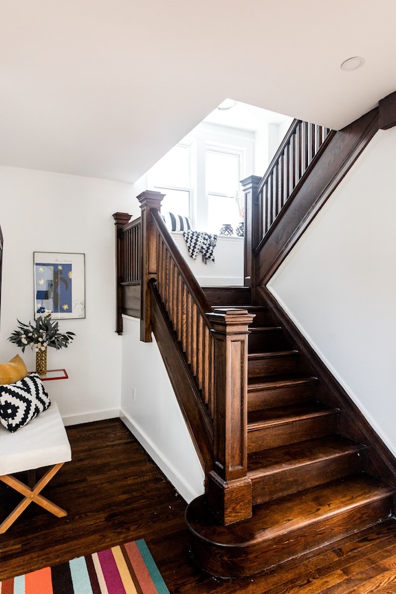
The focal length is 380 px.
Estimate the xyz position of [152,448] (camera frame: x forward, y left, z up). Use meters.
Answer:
(3.22, 0.39, -1.30)

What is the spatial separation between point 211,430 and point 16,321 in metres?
2.48

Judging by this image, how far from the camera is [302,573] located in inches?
76.4

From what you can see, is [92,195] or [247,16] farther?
[92,195]

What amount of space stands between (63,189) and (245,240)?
198 cm

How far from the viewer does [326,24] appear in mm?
1795

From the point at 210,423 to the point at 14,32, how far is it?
7.55 feet

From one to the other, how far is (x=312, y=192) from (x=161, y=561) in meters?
2.78

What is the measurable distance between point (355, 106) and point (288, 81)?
1.93 ft

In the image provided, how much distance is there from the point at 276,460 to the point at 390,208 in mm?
1774

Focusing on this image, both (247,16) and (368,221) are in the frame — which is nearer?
(247,16)

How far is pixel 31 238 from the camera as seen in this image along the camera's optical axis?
12.5 feet

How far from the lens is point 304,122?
3262mm

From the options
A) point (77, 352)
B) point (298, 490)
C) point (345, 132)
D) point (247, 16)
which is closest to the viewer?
point (247, 16)

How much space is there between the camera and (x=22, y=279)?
3785mm

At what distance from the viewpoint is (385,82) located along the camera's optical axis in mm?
2274

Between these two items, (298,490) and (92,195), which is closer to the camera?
(298,490)

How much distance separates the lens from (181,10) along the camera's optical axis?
1.72 meters

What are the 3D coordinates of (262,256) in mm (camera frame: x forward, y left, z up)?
(3742, -640, 403)

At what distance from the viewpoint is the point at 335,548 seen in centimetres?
213

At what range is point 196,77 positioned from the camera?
2.26 metres

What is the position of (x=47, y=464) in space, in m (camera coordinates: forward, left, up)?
(2.34, 0.94, -1.05)

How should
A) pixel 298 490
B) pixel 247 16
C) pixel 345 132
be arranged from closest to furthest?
pixel 247 16 < pixel 298 490 < pixel 345 132
